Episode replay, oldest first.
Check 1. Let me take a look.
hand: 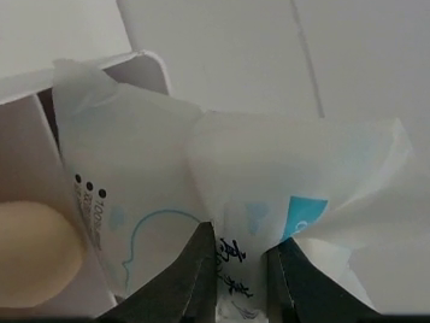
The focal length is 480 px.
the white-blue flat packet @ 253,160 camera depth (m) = 0.126
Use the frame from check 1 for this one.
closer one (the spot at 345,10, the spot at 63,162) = spot at 63,162
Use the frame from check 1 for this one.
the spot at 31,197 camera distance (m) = 0.152
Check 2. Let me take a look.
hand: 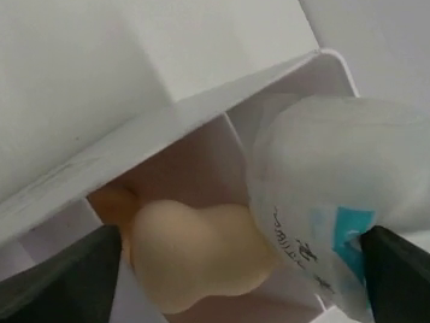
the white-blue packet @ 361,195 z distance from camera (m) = 0.129
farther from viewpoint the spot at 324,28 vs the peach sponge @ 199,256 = spot at 324,28
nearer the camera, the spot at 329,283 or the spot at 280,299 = spot at 329,283
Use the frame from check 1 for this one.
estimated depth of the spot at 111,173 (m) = 0.136
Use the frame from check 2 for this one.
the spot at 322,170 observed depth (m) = 0.140
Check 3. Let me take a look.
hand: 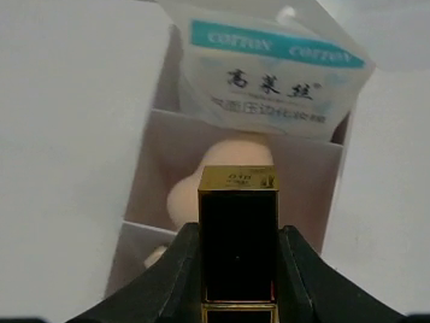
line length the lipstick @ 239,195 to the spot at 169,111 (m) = 0.108
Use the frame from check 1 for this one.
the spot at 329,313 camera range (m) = 0.080
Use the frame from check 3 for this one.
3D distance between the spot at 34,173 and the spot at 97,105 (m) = 0.074
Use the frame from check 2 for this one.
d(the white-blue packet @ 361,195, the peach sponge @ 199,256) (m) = 0.060
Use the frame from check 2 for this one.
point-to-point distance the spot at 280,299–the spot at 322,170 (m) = 0.085
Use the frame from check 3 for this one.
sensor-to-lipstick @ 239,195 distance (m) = 0.128
